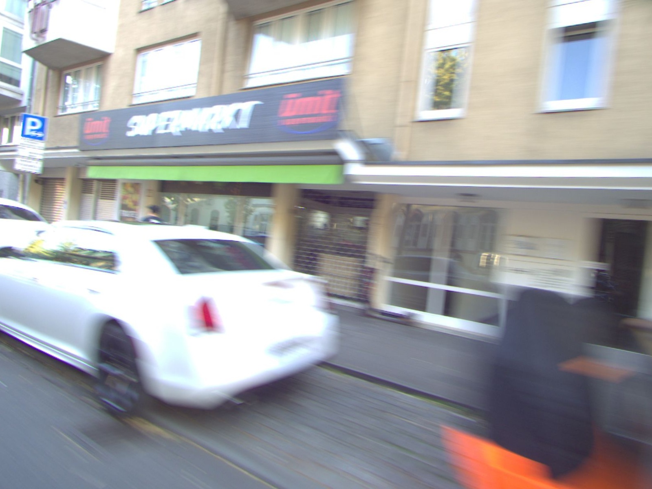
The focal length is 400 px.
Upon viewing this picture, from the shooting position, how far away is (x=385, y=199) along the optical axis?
25.4 ft

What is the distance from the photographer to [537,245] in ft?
20.6

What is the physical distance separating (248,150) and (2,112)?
16.9 metres

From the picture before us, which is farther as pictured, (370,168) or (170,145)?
(170,145)

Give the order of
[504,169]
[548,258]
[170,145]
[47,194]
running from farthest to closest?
[47,194] > [170,145] > [548,258] > [504,169]

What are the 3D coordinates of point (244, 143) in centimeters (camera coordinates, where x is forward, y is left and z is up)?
(820, 162, 193)

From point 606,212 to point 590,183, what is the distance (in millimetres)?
1280

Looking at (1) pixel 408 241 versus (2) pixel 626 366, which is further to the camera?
(1) pixel 408 241

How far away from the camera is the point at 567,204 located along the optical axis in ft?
20.0

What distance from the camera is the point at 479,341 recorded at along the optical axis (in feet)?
21.4

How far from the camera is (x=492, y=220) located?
320 inches

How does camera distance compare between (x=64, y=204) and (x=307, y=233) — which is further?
(x=64, y=204)

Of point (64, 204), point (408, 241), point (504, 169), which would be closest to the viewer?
point (504, 169)

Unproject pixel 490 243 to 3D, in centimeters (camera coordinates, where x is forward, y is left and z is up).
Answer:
(813, -340, 2)

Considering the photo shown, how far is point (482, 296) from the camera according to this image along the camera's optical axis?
6.73 metres

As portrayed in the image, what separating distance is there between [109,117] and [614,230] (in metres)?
14.0

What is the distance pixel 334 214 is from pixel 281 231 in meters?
2.03

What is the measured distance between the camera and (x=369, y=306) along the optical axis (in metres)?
7.39

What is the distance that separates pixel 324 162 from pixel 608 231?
8.61 m

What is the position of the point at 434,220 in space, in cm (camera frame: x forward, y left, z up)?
(890, -243, 52)

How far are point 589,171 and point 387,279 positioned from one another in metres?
3.91

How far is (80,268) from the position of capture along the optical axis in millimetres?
3865

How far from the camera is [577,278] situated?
594 cm
